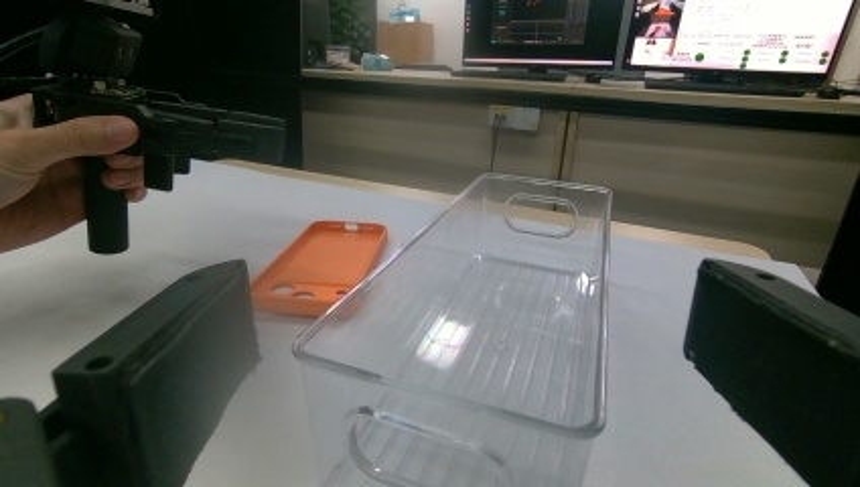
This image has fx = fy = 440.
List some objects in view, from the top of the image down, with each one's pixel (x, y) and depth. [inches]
- computer monitor: [532, 35], 67.1 in
- computer monitor: [777, 41], 54.0 in
- light blue box: [370, 61], 75.1 in
- white power outlet: [499, 116], 58.7 in
- orange phone case: [329, 258], 14.7 in
- clear plastic bin: [475, 356], 10.3 in

